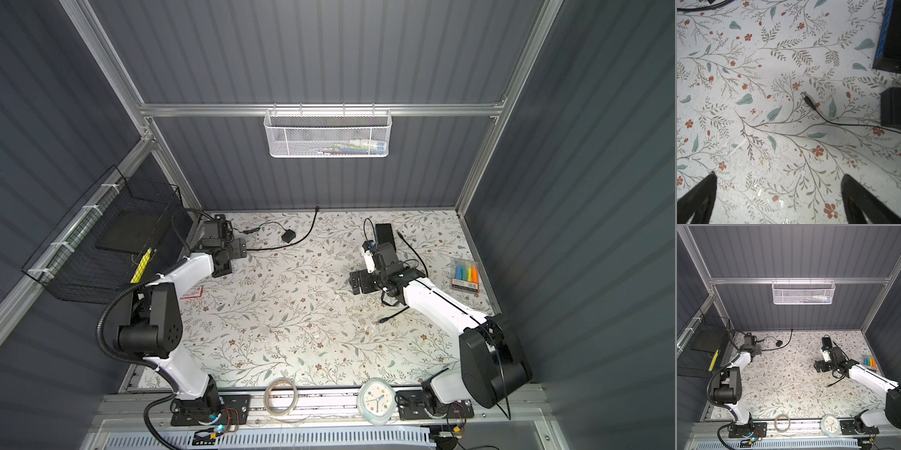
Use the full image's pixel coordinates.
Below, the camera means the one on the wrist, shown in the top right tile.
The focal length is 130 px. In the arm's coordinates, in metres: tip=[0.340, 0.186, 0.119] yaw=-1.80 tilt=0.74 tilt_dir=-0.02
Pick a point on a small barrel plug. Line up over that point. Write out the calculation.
Small barrel plug: pixel (807, 100)
Where the gripper would land: (790, 161)
Error right in the image ≈ 0.031 m
Error up in the image ≈ 0.090 m
Image right, in the arm's axes = (cos(yaw), sin(yaw)) = (cos(-1.80), sin(-1.80)) = (-0.227, -0.974)
Image up, in the arm's axes = (-sin(yaw), cos(yaw)) = (0.974, -0.227)
Move = error right × image right + error up × image up = 0.031 × (-0.227, -0.974) + 0.090 × (0.974, -0.227) = (0.081, -0.051) m
Goal = tip + move = (0.340, 0.186) + (0.081, -0.051) = (0.421, 0.135) m
Distance to move = √(0.081² + (-0.051)²) = 0.096 m
Lined up to begin with (within 0.02 m)? 0.096 ≥ 0.02, so no
